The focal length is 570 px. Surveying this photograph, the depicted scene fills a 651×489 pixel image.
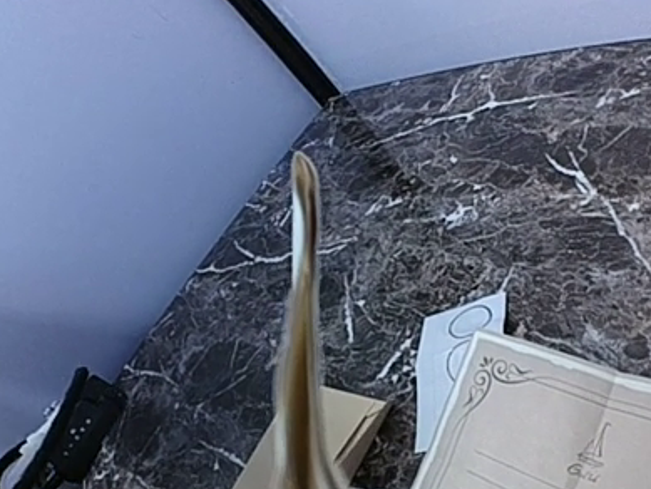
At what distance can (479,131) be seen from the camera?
55.4cm

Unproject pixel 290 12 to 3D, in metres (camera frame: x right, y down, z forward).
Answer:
(-0.051, -0.352, 0.823)

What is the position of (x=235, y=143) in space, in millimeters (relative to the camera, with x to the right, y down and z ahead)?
(-135, -154, 853)

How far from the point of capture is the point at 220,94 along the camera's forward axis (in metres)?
0.836

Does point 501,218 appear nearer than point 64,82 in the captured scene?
Yes

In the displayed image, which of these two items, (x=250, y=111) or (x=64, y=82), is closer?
(x=64, y=82)

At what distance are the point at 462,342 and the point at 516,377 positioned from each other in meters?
0.094

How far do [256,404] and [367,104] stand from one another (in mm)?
459

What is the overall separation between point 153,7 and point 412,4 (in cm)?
36.9

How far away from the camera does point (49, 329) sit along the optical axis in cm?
69.6

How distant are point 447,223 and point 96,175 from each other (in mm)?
485

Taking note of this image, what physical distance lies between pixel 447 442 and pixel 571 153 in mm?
271

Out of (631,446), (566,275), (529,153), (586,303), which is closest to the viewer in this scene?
(631,446)

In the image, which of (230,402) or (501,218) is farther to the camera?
(230,402)

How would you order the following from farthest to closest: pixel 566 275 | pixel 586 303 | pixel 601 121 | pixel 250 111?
1. pixel 250 111
2. pixel 601 121
3. pixel 566 275
4. pixel 586 303

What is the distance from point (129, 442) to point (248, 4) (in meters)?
0.649

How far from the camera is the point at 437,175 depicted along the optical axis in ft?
1.805

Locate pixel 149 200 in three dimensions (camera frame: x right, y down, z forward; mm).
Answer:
(-245, -64, 777)

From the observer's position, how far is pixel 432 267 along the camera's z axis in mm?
463

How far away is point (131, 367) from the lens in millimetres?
702

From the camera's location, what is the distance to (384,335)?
17.47 inches

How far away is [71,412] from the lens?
9.99 inches

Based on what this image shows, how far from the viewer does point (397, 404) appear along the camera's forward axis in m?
0.387
